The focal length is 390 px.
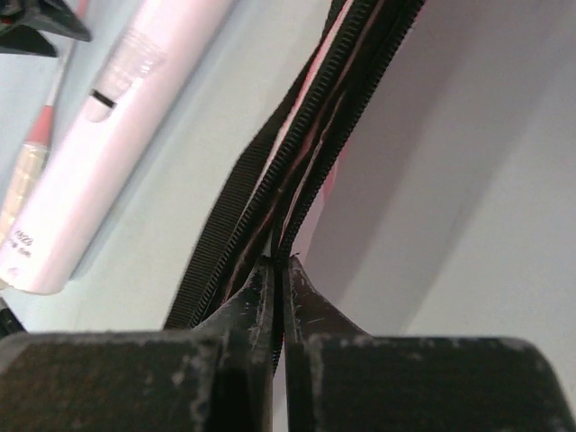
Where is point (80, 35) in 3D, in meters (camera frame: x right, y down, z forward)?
(-0.226, -0.197, 0.414)

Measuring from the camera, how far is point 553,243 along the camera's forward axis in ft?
0.75

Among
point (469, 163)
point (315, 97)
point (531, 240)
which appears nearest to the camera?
point (315, 97)

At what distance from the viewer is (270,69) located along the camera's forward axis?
327 mm

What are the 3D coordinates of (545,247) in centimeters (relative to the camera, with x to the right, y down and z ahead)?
(15.3, 1.9, 23.0)

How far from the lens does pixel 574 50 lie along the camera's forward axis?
24.0 centimetres

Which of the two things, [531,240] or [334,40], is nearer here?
[334,40]

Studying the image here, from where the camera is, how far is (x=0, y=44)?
394 millimetres

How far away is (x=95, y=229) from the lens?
360 mm

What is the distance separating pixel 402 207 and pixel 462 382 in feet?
0.80

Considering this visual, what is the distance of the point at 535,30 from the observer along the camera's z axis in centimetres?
25.0

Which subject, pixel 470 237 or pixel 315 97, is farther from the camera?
pixel 470 237

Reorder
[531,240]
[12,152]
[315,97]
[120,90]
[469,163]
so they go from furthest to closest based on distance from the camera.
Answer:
[12,152], [120,90], [469,163], [531,240], [315,97]

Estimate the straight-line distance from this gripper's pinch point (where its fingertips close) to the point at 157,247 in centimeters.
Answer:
22.8

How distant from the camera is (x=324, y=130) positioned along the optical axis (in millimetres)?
126

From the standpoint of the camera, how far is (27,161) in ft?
1.35

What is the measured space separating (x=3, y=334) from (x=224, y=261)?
409 millimetres

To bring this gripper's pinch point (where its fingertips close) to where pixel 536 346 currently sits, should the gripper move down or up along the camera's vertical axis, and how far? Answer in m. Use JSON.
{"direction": "down", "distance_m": 0.057}

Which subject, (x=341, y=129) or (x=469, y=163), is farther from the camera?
(x=469, y=163)

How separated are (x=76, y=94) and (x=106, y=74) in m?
0.14

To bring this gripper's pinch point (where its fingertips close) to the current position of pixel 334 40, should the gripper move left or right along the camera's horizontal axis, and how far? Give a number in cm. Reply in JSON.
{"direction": "right", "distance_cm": 1.8}

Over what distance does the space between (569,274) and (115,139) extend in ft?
1.11

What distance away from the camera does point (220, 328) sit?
0.264 feet

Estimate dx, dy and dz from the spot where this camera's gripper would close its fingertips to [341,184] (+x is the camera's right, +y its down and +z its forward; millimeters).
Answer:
(43, -42, 138)

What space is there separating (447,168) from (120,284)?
297mm

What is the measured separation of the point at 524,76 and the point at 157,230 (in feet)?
1.00

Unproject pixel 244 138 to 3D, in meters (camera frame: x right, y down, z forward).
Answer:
(-0.037, -0.066, 0.328)
